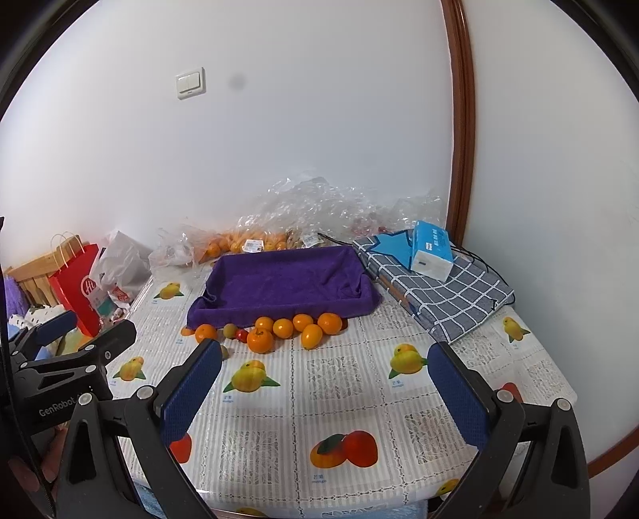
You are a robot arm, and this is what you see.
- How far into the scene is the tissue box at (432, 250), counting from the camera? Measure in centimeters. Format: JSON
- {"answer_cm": 48.1}
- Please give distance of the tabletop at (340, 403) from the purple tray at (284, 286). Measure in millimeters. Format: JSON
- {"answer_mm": 290}
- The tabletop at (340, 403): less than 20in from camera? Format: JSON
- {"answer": true}
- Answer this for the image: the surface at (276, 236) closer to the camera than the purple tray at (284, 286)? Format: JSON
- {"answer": false}
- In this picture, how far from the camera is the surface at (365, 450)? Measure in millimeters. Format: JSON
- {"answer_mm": 241}
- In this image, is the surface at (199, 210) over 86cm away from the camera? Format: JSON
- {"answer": false}
